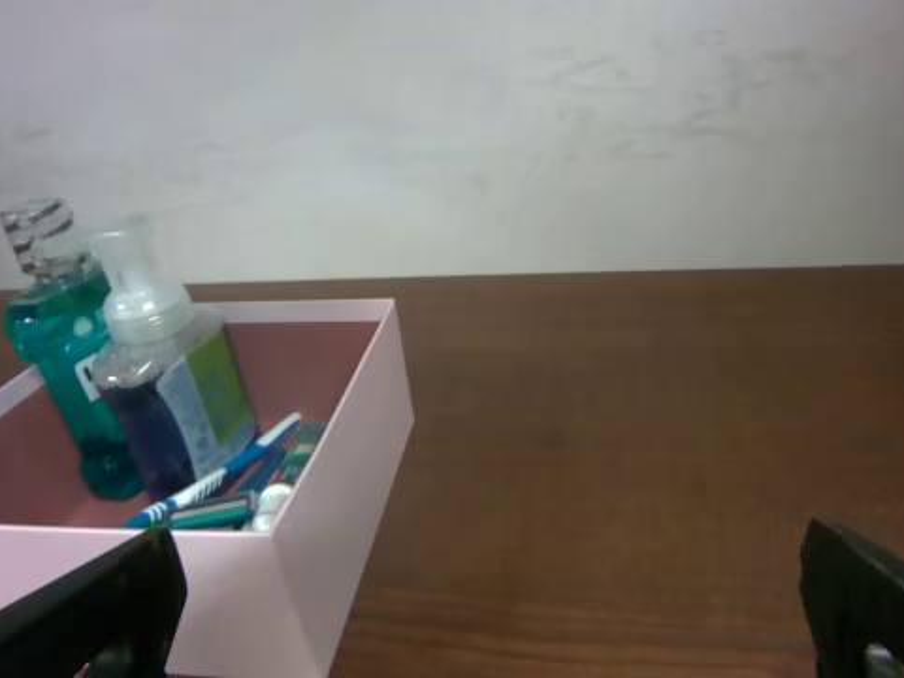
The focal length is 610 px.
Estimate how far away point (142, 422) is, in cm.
32.5
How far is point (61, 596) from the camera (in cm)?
7.2
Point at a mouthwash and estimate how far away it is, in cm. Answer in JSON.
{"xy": [55, 326], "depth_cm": 31.7}
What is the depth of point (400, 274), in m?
0.655
